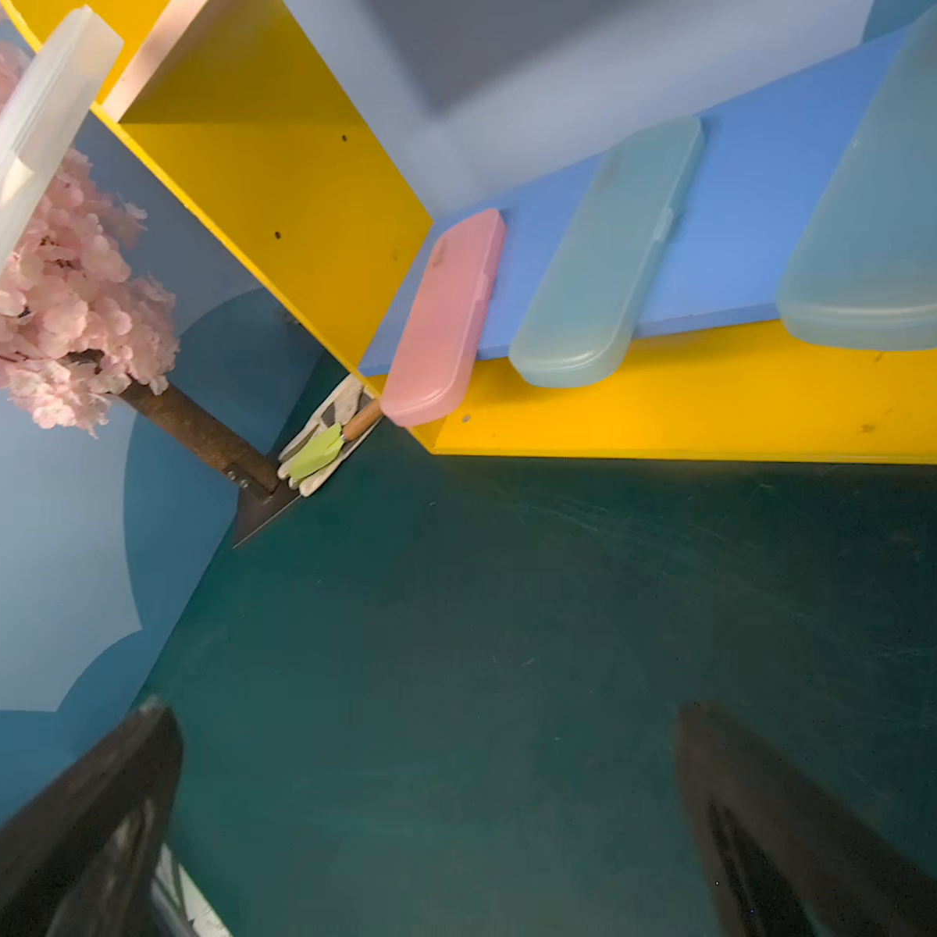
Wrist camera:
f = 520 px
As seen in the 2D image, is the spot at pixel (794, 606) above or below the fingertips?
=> Above.
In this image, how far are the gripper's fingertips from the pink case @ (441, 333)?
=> Roughly 0.352 meters.
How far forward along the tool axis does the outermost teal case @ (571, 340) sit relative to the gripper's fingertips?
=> Roughly 0.258 meters.
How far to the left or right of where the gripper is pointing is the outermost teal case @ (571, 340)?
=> Right: 0.091 meters.
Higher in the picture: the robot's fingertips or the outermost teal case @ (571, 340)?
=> The outermost teal case @ (571, 340).
